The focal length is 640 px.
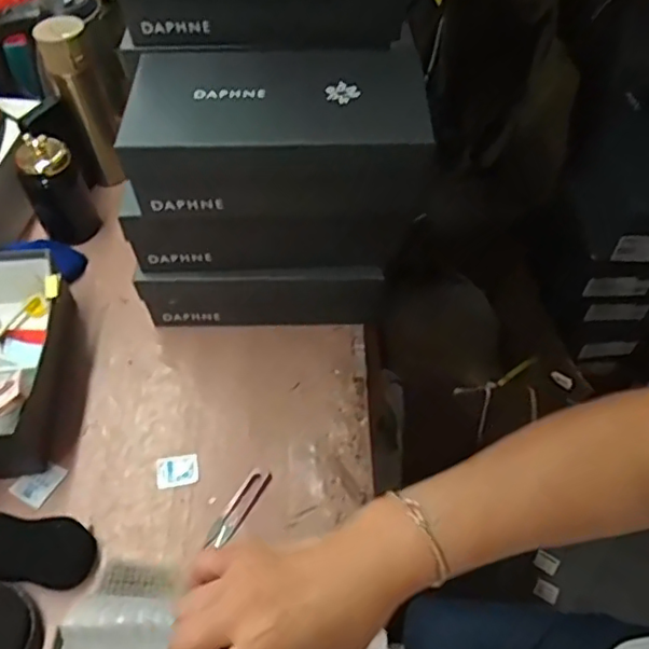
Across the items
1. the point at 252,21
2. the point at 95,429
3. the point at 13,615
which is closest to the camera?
the point at 13,615

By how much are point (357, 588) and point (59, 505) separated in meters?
0.475

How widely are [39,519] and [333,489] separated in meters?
0.310

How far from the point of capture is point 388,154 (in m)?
0.595

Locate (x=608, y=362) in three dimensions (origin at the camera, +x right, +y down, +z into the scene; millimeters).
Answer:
(528, 71, 1192)

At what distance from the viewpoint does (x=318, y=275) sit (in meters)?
0.768

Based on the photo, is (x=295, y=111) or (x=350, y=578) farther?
(x=295, y=111)

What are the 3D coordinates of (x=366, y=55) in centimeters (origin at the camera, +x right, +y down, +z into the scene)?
(4.4, -28.6, 68.2)

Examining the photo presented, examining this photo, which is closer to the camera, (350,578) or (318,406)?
(350,578)

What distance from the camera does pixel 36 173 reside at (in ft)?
2.720

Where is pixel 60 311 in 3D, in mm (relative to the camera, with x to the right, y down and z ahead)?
(-314, -16, 765)

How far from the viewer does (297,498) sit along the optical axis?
686 millimetres

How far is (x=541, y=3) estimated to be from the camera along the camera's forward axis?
94.8 centimetres

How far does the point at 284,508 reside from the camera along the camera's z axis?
682 millimetres

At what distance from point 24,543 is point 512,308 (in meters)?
0.925

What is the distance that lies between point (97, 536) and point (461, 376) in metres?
0.897

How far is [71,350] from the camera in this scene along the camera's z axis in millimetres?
791

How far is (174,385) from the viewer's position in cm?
78.9

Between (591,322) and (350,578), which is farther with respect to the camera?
(591,322)

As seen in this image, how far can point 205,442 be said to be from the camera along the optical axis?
29.37 inches

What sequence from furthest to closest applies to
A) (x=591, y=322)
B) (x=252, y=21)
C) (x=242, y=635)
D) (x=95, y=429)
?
(x=591, y=322), (x=95, y=429), (x=252, y=21), (x=242, y=635)

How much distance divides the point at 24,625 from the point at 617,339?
99.2cm

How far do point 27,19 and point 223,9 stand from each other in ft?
1.242
